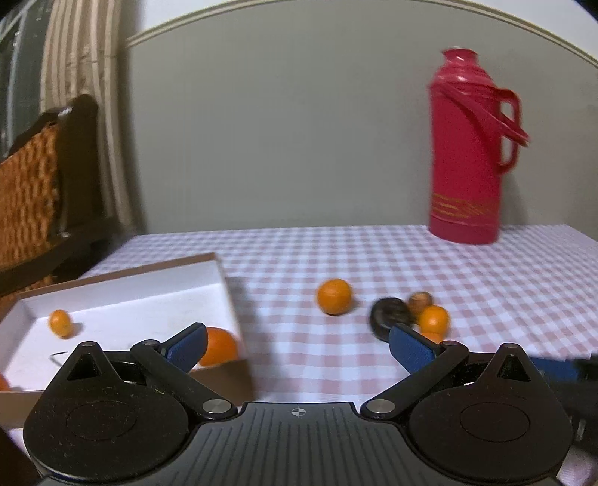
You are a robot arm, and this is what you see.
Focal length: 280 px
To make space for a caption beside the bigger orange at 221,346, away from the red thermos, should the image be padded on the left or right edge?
left
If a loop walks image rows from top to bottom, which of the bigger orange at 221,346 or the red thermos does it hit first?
the red thermos
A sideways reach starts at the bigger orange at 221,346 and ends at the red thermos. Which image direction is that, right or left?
right
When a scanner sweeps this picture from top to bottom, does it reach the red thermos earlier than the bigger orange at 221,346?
yes
